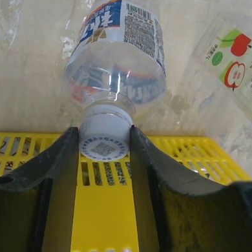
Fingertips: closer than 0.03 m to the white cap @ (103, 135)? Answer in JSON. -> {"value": true}
